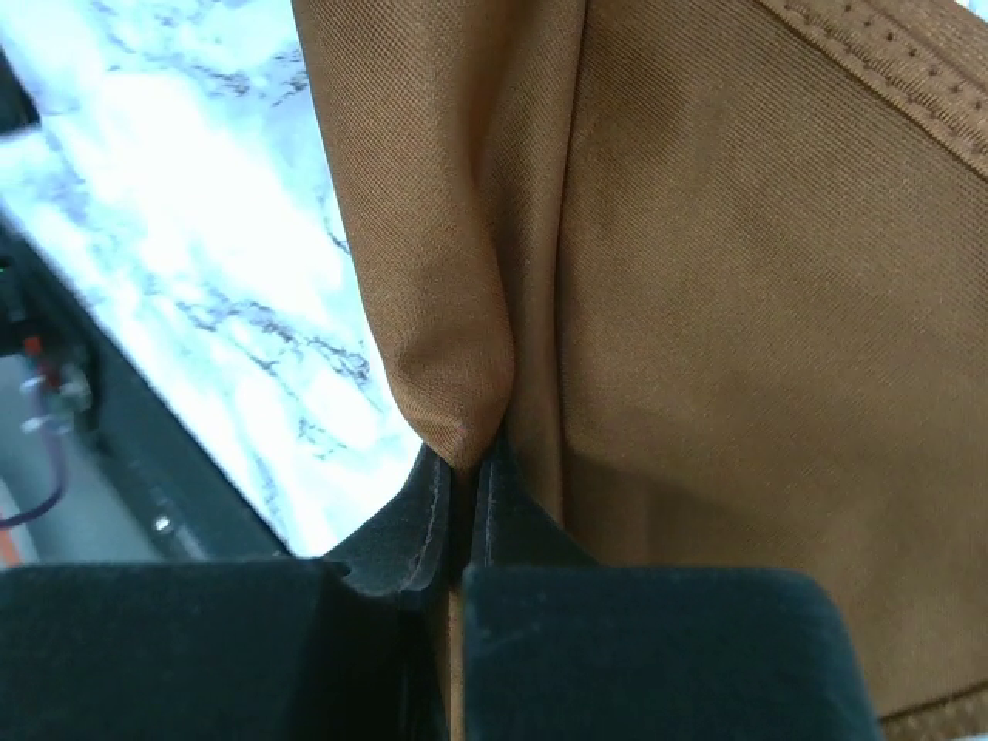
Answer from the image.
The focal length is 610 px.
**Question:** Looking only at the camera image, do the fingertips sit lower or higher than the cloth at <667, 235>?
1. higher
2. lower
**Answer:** 2.

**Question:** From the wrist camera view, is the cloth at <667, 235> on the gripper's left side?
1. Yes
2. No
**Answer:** 2.

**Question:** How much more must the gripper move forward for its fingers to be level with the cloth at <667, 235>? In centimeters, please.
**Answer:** 1.1 cm

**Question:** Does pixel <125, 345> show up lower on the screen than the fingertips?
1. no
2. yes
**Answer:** 1.

